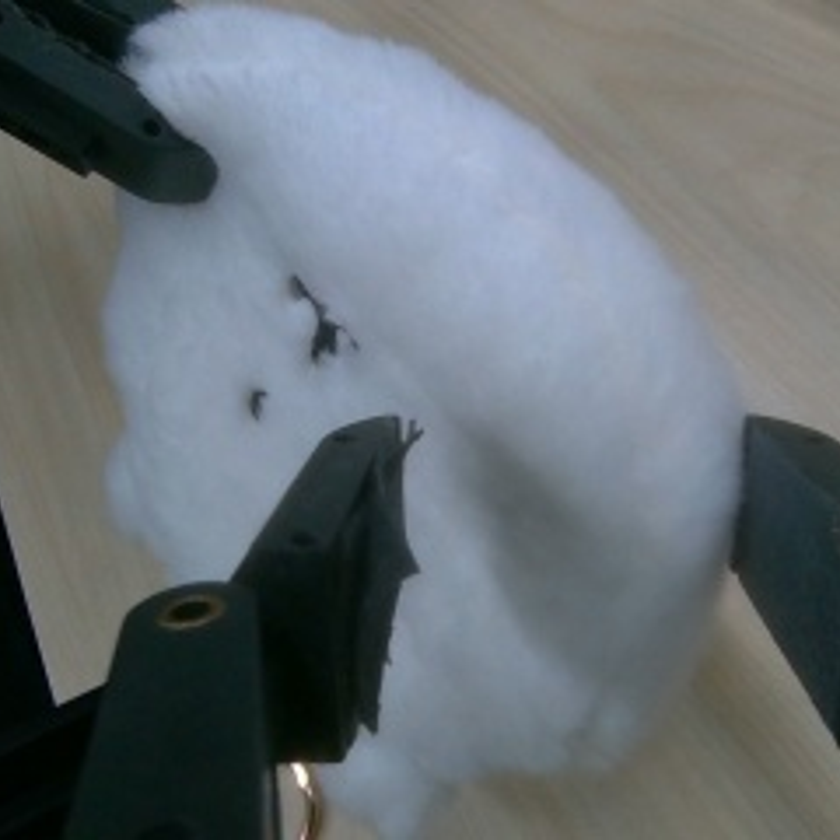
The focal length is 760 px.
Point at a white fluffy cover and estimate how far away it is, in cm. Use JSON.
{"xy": [505, 299], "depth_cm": 10.8}
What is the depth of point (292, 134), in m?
0.119
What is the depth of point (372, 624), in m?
0.084
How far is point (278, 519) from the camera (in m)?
0.075
